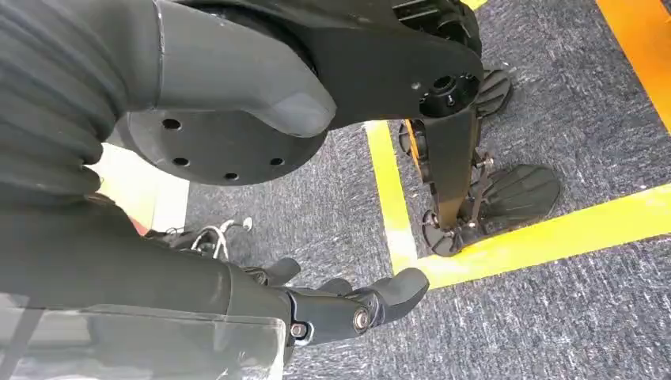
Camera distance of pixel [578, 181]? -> 0.587 meters
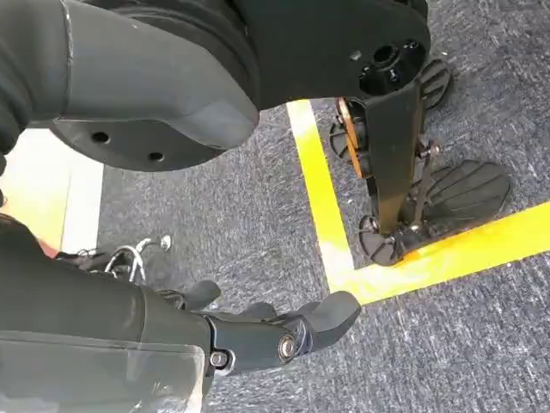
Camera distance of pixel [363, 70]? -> 0.289 meters
